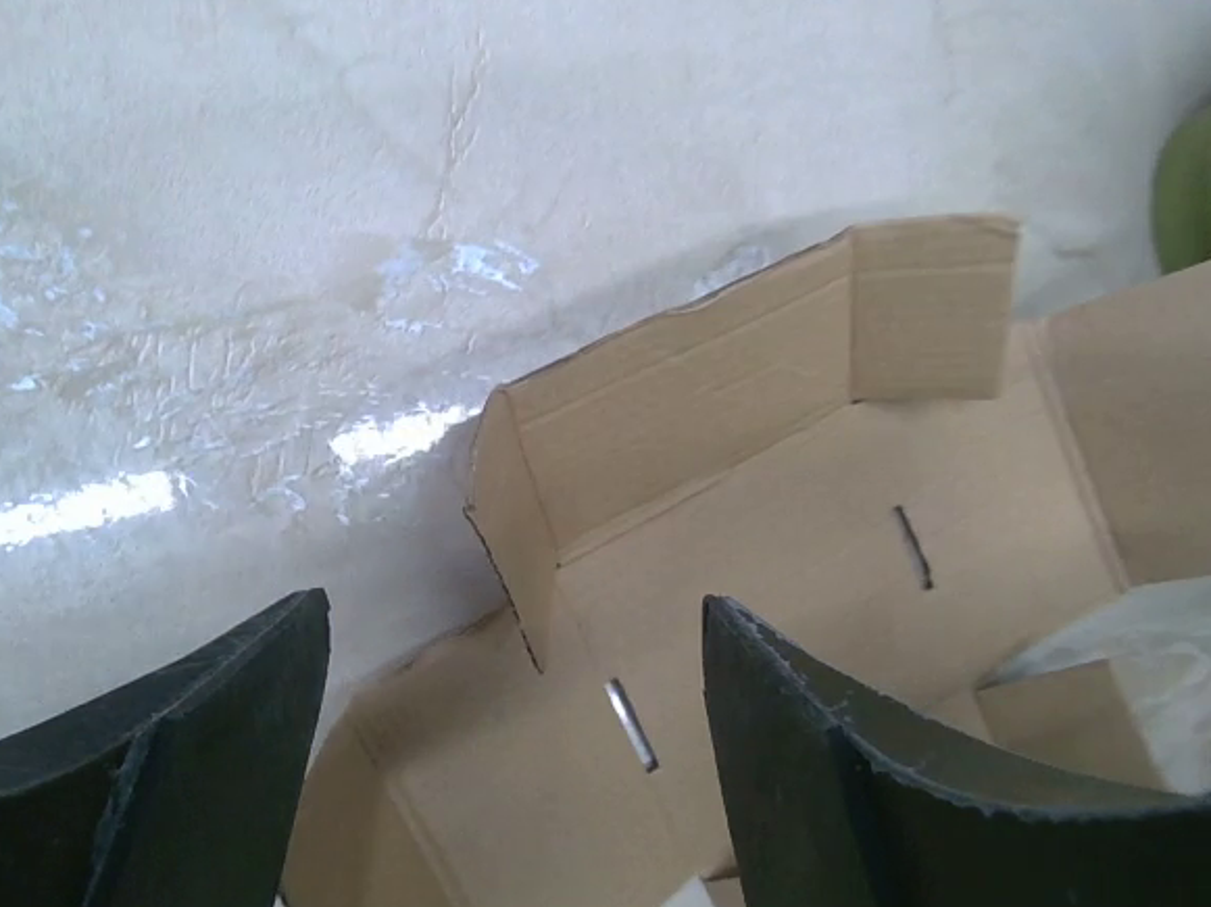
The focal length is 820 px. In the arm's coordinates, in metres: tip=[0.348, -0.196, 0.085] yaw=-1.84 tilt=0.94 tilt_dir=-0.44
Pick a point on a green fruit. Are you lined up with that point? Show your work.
Green fruit: pixel (1180, 199)
Going straight down, the gripper lands at: (460, 589)
Offset right in the picture ≈ 0.251 m
Offset up in the picture ≈ 0.134 m
Picture right, in the arm's axes = (cos(yaw), sin(yaw)) = (cos(-1.84), sin(-1.84)) = (-0.266, -0.964)
Picture up, in the arm's axes = (-sin(yaw), cos(yaw)) = (0.964, -0.266)
Move = offset right * picture right + offset up * picture up = 0.251 * (-0.266, -0.964) + 0.134 * (0.964, -0.266) = (0.062, -0.278) m
New position = tip + move = (0.348, -0.196) + (0.062, -0.278) = (0.410, -0.474) m
Distance to move = sqrt(0.062^2 + (-0.278)^2) = 0.285 m
Lined up (within 0.02 m)? 0.285 >= 0.02, so no
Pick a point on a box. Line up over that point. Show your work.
Box: pixel (922, 476)
Going straight down, the gripper lands at: (460, 589)
Offset right in the picture ≈ 0.149 m
Offset up in the picture ≈ 0.034 m
Picture right, in the arm's axes = (cos(yaw), sin(yaw)) = (cos(-1.84), sin(-1.84)) = (-0.266, -0.964)
Picture up, in the arm's axes = (-sin(yaw), cos(yaw)) = (0.964, -0.266)
Move = offset right * picture right + offset up * picture up = 0.149 * (-0.266, -0.964) + 0.034 * (0.964, -0.266) = (-0.007, -0.153) m
New position = tip + move = (0.348, -0.196) + (-0.007, -0.153) = (0.341, -0.349) m
Distance to move = sqrt((-0.007)^2 + (-0.153)^2) = 0.153 m
Lined up before the move (within 0.02 m)? 0.153 >= 0.02, so no
